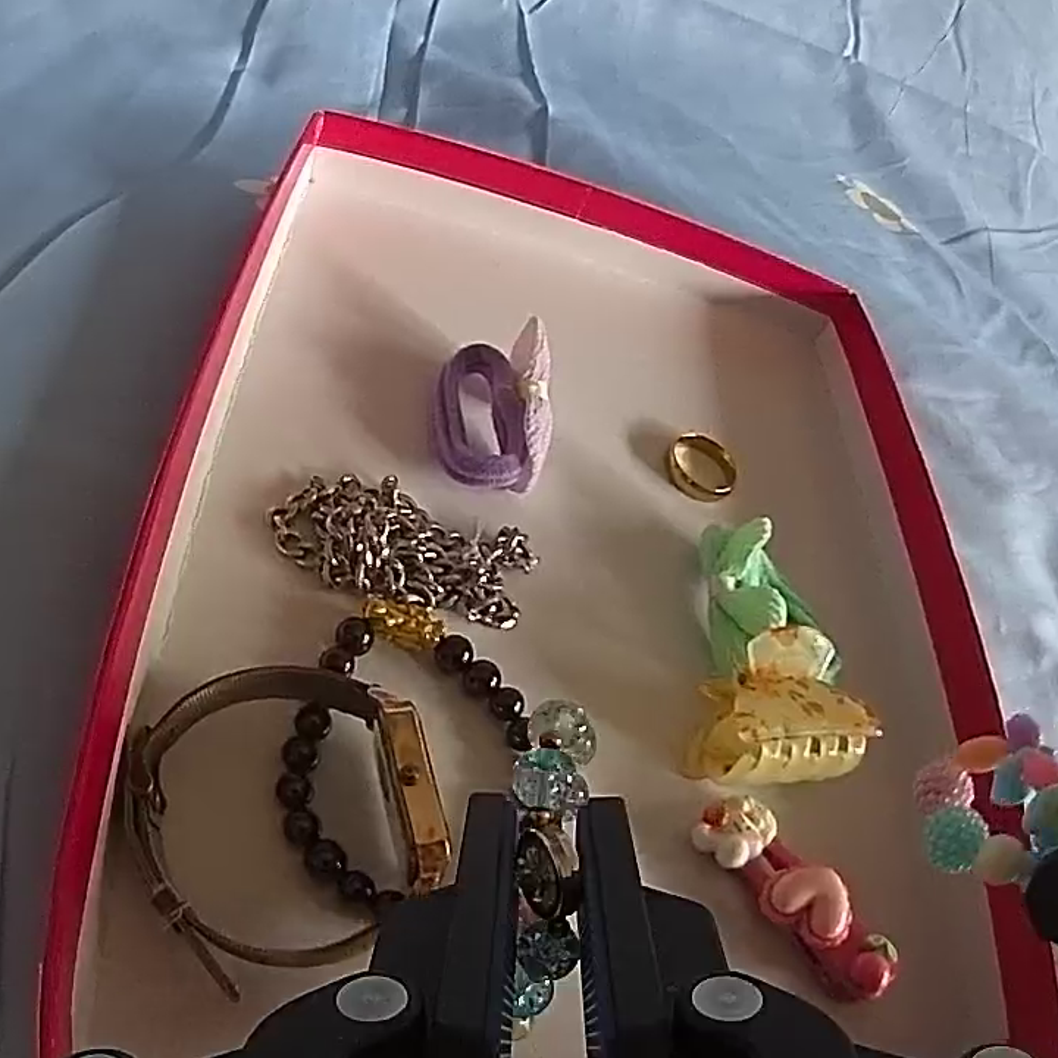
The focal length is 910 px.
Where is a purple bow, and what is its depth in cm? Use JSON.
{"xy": [497, 409], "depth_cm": 23.7}
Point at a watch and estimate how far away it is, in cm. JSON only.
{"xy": [409, 791], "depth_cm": 15.9}
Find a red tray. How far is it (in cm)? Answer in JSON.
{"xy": [938, 570], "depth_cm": 25.6}
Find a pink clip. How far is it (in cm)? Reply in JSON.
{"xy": [798, 894], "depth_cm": 18.9}
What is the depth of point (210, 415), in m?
0.202
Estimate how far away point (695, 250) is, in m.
0.310
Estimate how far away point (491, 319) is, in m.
0.274
